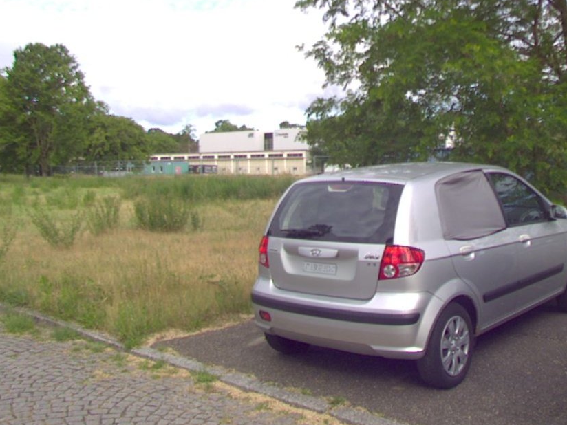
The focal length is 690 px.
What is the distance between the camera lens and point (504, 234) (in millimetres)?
5127

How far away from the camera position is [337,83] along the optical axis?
39.3 ft

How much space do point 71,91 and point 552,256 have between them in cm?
5489

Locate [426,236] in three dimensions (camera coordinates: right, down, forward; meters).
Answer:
(0.95, 0.15, 4.50)

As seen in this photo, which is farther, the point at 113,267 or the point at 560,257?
the point at 113,267

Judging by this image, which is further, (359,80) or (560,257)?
(359,80)

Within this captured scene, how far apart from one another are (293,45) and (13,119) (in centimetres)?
5139

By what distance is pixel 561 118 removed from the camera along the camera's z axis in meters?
7.51

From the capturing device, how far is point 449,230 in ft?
15.3

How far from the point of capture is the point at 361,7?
373 inches

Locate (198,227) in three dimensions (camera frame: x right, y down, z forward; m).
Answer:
(-1.83, 0.30, 15.28)

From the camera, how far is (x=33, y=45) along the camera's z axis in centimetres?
5615

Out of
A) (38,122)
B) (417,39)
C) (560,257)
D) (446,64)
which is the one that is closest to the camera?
(560,257)

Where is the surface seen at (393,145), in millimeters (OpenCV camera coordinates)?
(1534, -904, 9354)

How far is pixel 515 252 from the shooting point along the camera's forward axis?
17.1 feet

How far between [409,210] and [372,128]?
15.6ft

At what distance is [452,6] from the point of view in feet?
28.4

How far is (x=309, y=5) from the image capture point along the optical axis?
897 centimetres

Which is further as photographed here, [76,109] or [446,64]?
[76,109]

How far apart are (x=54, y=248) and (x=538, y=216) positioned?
957cm

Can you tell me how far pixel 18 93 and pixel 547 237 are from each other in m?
54.4

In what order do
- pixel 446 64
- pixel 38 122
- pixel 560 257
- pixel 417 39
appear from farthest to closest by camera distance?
pixel 38 122 > pixel 417 39 > pixel 446 64 > pixel 560 257

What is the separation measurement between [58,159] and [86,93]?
5.74 metres
